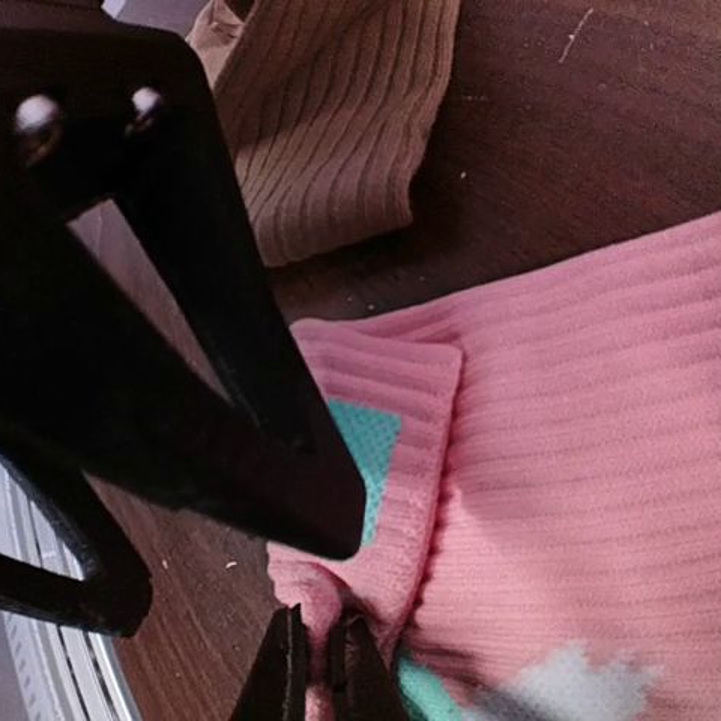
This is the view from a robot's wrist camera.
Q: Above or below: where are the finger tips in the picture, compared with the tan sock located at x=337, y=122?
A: In the picture, the finger tips are below the tan sock located at x=337, y=122.
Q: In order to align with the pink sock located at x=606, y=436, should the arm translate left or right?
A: Easy: right.
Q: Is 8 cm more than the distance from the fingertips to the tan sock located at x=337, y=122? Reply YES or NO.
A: NO
